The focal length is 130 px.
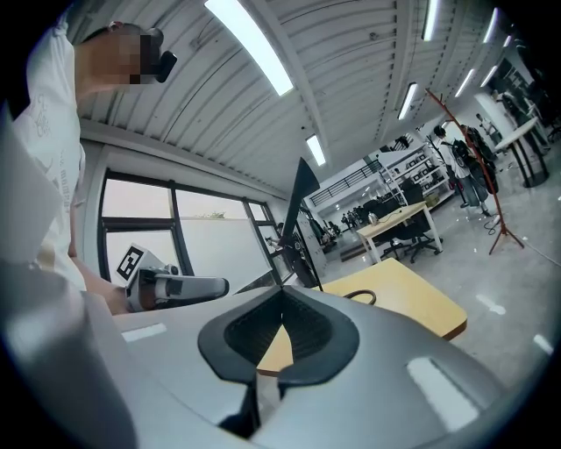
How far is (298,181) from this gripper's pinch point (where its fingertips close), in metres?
0.451

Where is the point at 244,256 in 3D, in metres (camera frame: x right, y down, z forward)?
(-0.685, 0.628, 2.358)

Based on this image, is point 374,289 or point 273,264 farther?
point 273,264

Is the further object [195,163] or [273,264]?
[273,264]

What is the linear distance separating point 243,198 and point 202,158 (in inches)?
54.03

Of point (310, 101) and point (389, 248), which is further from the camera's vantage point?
point (389, 248)

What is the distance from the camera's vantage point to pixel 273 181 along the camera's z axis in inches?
144.03

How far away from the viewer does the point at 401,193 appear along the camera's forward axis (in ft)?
9.513

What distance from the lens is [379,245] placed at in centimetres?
296.0

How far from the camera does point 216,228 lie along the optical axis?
2094mm

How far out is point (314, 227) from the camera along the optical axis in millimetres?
4663

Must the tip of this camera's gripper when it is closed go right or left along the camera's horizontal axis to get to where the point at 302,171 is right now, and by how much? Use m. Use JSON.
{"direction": "right", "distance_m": 0.085}

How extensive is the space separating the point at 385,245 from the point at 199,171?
4.193 metres

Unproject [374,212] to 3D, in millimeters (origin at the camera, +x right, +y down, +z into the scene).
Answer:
(1914, -206, 2406)

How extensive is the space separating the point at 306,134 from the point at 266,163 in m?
1.055

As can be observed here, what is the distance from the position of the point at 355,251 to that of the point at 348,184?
3.671m

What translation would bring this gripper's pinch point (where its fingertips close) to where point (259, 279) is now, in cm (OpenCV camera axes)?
(-42.8, 102.0, 226.3)

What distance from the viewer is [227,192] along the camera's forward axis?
2.646m

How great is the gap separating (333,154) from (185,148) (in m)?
3.628

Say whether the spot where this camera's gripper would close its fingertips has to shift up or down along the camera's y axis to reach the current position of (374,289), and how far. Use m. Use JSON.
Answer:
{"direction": "down", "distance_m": 0.236}

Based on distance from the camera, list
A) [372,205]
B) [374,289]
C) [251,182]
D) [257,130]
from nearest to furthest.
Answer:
[374,289], [257,130], [372,205], [251,182]

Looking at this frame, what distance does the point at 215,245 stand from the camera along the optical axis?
75.64 inches

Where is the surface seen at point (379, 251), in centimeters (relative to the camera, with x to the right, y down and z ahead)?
(230.3, 67.4, 266.5)

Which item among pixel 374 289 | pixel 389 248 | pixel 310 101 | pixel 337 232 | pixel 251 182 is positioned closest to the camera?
pixel 374 289

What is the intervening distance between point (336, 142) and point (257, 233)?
302.7 centimetres

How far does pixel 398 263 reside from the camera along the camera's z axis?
21.22 inches

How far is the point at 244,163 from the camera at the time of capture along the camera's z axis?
2.493m
